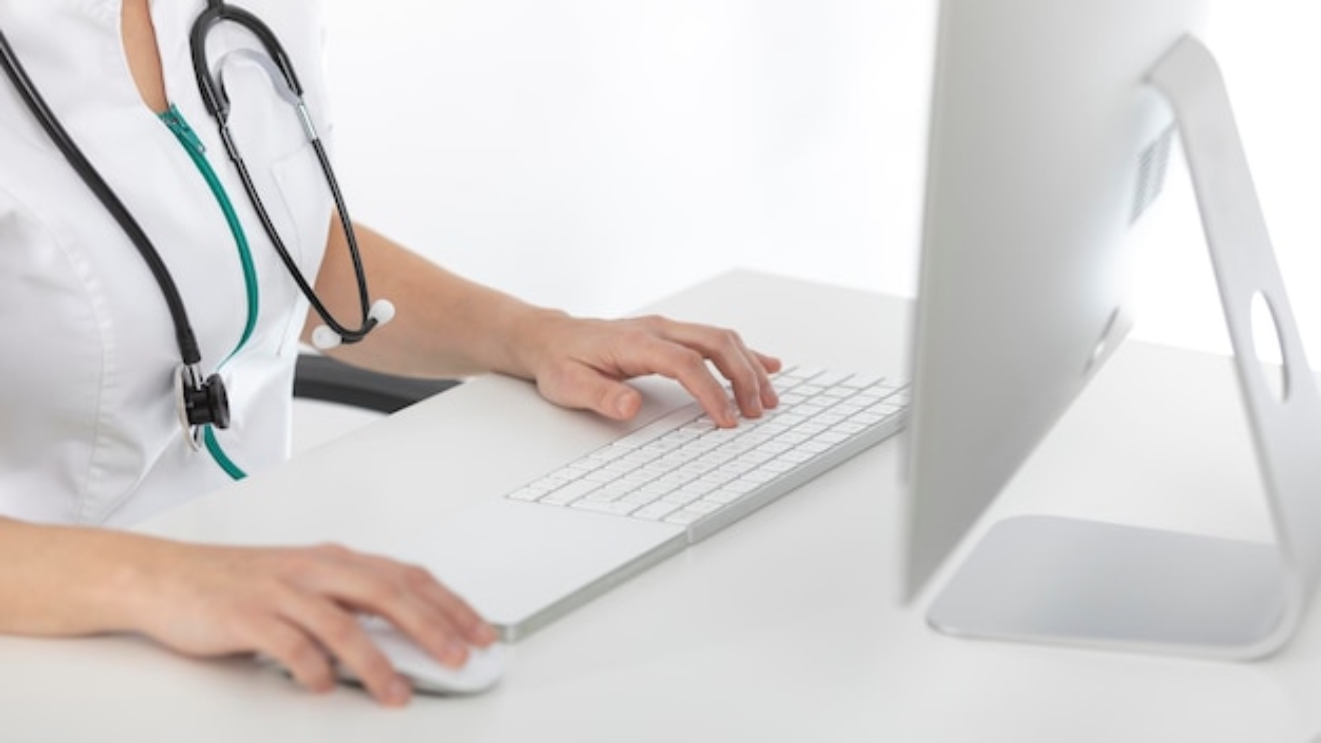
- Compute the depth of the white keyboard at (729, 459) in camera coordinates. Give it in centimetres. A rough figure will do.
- approximately 180 centimetres
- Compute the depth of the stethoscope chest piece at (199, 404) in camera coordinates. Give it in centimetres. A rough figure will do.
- approximately 190 centimetres
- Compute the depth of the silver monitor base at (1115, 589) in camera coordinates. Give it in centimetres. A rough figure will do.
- approximately 164 centimetres
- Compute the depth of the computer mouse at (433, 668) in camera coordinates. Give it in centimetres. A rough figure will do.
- approximately 152 centimetres
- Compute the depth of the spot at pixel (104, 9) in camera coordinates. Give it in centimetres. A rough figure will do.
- approximately 187 centimetres
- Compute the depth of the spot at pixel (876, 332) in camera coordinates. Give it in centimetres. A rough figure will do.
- approximately 208 centimetres
